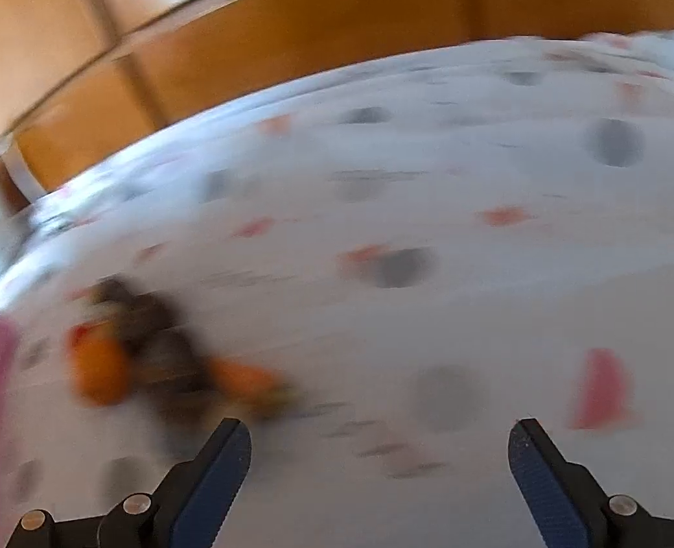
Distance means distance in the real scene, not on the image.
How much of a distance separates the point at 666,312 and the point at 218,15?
0.469m

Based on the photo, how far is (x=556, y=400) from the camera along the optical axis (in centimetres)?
13.4

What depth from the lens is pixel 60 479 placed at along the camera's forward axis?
0.173 meters

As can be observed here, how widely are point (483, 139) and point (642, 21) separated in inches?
14.19

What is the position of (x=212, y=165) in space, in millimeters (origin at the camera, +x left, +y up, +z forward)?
(113, 98, 339)

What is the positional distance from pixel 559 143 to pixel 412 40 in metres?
0.249

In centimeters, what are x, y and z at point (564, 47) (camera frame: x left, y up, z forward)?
(-23.6, 25.5, 33.1)

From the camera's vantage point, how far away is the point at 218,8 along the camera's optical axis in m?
0.353

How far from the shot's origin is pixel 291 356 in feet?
0.621

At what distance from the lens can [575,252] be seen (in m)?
0.178

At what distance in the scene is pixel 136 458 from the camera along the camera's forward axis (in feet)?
0.561

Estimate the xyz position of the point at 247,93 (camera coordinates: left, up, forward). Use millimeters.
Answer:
(107, 212, 427)

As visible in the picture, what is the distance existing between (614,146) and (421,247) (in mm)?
138

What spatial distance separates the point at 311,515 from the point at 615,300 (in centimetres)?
16.4

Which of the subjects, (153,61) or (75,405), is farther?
(153,61)

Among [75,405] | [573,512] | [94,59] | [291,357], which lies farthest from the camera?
[94,59]

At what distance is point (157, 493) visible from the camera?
73 millimetres

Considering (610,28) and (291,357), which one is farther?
(610,28)

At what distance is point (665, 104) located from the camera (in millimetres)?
231

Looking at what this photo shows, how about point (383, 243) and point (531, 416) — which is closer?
point (531, 416)

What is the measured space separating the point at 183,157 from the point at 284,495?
0.994ft

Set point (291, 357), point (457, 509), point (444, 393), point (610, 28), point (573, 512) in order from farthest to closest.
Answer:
point (610, 28)
point (291, 357)
point (444, 393)
point (457, 509)
point (573, 512)

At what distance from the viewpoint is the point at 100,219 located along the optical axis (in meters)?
0.346
